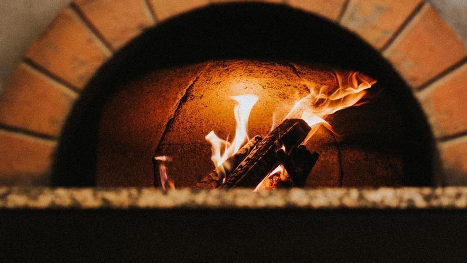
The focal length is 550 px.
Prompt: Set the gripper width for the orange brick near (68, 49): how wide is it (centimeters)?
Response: 12 cm

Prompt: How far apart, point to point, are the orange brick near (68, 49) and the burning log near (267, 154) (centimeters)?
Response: 48 cm

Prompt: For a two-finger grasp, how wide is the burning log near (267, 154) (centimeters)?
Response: 6 cm

